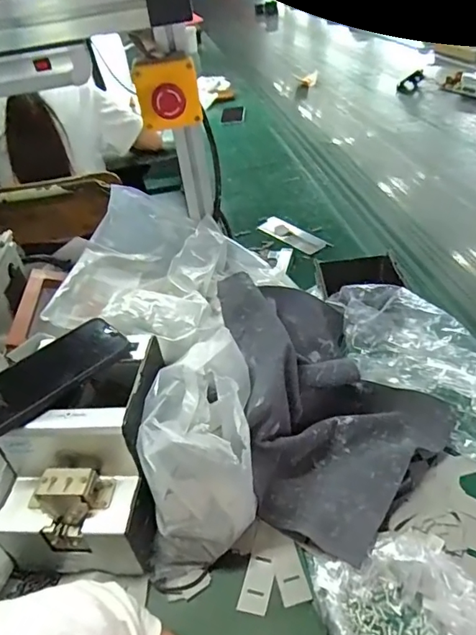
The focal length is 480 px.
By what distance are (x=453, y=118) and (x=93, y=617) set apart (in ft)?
5.586

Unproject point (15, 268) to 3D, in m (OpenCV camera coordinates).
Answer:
(-0.283, -0.063, 0.615)

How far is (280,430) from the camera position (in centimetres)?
48.6

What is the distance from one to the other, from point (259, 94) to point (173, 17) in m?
1.523

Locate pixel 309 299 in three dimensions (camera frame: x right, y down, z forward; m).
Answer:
(0.093, -0.024, 0.628)

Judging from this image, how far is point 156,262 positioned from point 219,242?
0.102 metres

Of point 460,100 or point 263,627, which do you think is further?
point 460,100

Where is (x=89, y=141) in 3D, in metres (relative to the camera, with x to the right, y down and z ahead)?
(-0.408, -0.483, 1.325)

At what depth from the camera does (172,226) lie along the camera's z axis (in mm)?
724

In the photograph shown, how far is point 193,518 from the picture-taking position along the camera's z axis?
412 mm

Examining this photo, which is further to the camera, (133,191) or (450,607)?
(133,191)

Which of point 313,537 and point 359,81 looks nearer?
point 313,537

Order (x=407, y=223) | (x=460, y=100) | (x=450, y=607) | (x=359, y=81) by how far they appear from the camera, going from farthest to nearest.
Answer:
1. (x=359, y=81)
2. (x=460, y=100)
3. (x=407, y=223)
4. (x=450, y=607)

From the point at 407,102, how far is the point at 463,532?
5.473 feet

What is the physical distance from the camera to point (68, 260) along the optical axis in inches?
27.40

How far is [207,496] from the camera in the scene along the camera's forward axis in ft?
1.387

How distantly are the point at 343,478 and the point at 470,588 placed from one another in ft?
0.461

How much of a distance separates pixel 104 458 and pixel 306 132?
1.322 m

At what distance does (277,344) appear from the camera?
0.498 meters

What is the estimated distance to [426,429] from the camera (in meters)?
0.544

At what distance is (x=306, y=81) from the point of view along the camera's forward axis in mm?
2023

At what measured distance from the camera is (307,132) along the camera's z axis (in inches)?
59.82

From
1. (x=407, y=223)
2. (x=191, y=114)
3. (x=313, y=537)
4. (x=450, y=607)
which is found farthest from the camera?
(x=407, y=223)
